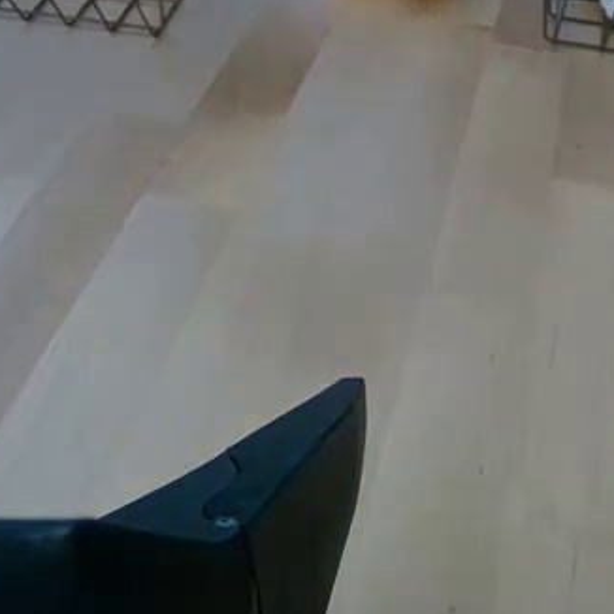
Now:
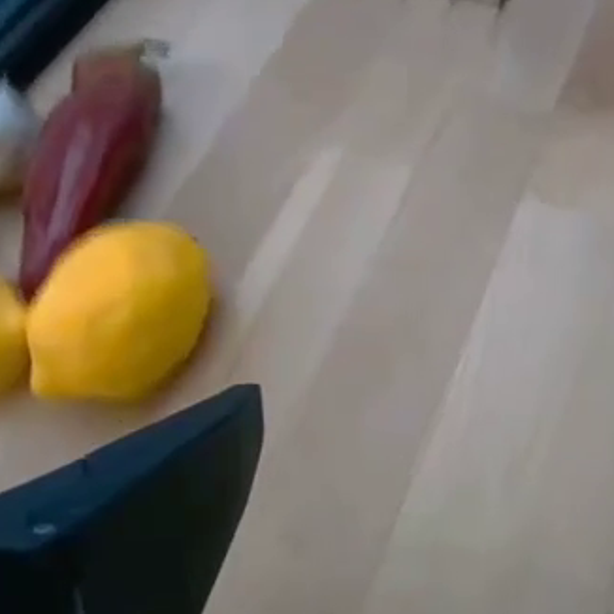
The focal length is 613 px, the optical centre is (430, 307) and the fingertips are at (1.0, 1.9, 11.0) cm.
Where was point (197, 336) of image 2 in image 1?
out of view
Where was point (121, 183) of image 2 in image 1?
out of view
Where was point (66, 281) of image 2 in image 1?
out of view
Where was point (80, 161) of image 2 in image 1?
out of view
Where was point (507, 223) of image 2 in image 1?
[122, 221]
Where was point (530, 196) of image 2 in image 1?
[149, 194]
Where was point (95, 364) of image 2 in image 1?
out of view
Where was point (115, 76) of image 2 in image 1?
out of view
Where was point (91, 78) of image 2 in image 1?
out of view
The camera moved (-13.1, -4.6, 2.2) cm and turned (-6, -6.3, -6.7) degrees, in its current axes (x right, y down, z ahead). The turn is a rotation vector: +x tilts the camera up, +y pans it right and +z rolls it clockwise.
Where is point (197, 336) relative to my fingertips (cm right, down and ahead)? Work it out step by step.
In image 1: out of view, so can't triangulate
Estimated depth ≈ 22.3 cm
Right of the camera = (x - centre x) * depth / focal length = (197 - 430) * 22.3 / 613 = -8.5 cm
Down from the camera = (y - centre y) * depth / focal length = (336 - 307) * 22.3 / 613 = 1.1 cm
Offset = (right, down, depth) - fingertips = (-8.5, 1.1, 22.3) - (1.0, 1.9, 11.0) = (-9.5, -0.8, 11.3) cm
If I closed now, would that point be between the fingertips? no
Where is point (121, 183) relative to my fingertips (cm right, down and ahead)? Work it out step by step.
In image 1: out of view, so can't triangulate
Estimated depth ≈ 25.5 cm
Right of the camera ≈ -13.0 cm
Down from the camera ≈ -5.2 cm
Offset = (right, down, depth) - fingertips = (-13.0, -5.2, 25.5) - (1.0, 1.9, 11.0) = (-14.0, -7.1, 14.5) cm
If I closed now, would that point be between the fingertips? no
